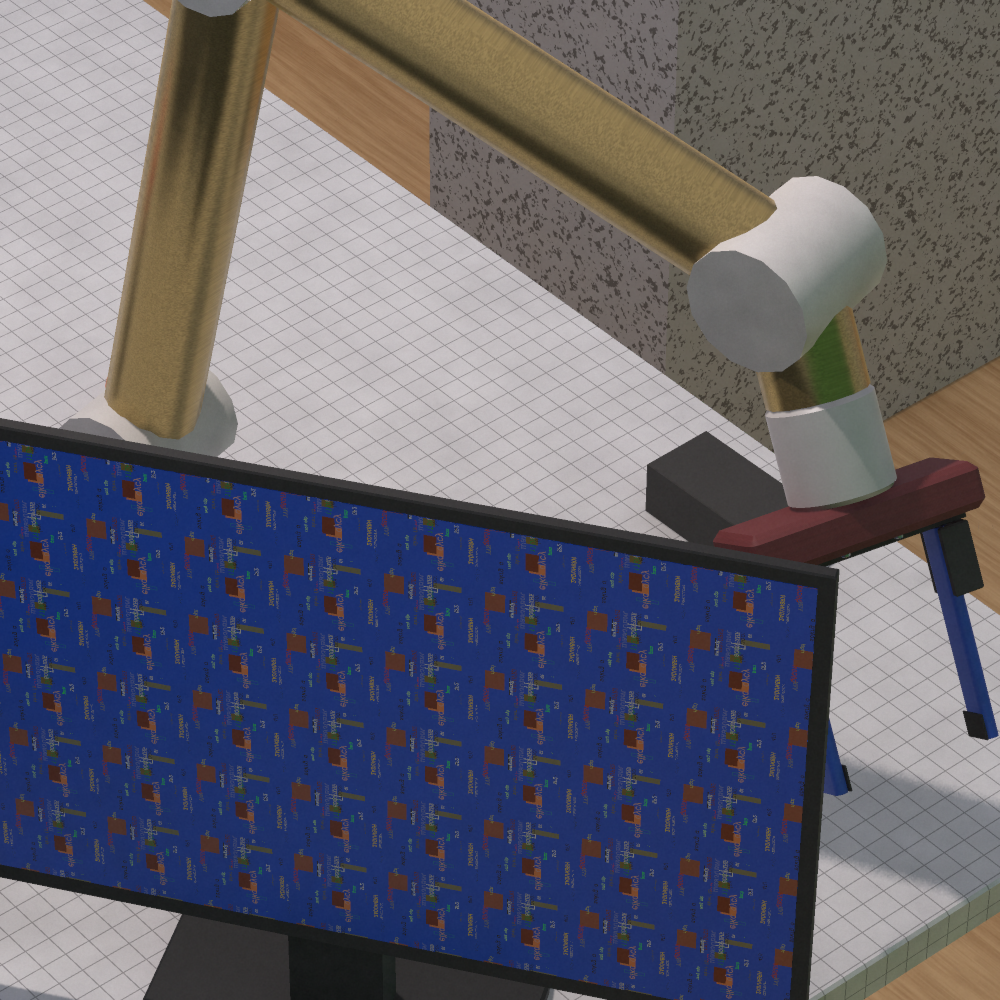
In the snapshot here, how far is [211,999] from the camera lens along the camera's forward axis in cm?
253.2

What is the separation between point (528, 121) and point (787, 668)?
0.36 m

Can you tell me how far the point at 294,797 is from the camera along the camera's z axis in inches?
94.82

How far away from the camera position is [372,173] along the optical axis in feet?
10.37

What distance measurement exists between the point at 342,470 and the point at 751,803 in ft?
2.15

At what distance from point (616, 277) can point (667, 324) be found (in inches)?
2.73

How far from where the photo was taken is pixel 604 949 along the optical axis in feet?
7.93

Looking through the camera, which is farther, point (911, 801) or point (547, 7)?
point (547, 7)

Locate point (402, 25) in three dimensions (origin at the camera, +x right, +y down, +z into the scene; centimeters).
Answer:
(-5.3, -25.7, 241.5)

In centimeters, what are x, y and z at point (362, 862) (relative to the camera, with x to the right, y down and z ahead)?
(-7.5, 19.7, 242.6)

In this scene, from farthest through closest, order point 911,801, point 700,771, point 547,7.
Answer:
point 547,7, point 911,801, point 700,771

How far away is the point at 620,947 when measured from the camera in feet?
7.92

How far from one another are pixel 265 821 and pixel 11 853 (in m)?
0.16

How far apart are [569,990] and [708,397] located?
1.65 meters

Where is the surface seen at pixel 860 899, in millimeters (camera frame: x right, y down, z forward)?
(211, 234, 2610)

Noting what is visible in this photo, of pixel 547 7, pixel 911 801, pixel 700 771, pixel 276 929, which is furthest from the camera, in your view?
pixel 547 7

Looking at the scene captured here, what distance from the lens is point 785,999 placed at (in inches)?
94.70

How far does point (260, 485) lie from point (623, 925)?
1.081ft

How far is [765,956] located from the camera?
2.39 metres

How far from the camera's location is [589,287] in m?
4.03

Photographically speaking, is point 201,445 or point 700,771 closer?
point 700,771

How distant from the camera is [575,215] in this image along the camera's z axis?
13.104 ft
